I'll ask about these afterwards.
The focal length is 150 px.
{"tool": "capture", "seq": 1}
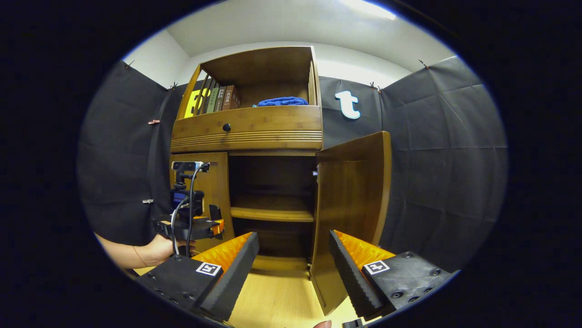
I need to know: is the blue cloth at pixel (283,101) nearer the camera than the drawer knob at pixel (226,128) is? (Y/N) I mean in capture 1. N
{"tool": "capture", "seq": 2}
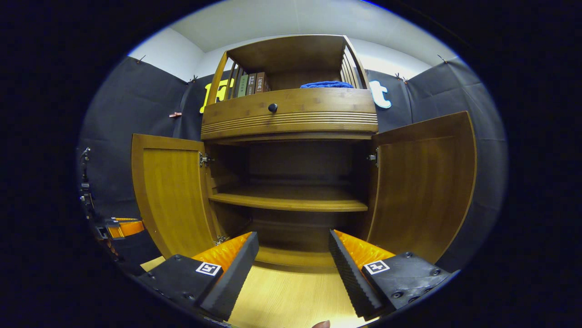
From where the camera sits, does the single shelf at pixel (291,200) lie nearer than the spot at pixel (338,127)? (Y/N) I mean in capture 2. N
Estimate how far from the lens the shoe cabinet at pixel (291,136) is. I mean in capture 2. 4.6 inches
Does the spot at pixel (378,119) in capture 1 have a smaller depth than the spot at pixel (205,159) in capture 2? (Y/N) N
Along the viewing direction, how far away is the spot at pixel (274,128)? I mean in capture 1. 4.9 inches
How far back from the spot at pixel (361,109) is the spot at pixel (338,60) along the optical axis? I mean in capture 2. 2.7 inches
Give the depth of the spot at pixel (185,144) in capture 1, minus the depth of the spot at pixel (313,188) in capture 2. -2.9 inches
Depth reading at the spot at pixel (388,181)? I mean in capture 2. 3.4 inches
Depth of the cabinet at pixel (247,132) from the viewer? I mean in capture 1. 4.9 inches
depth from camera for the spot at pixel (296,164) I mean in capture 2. 9.4 inches
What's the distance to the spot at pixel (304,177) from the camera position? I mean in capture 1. 9.9 inches
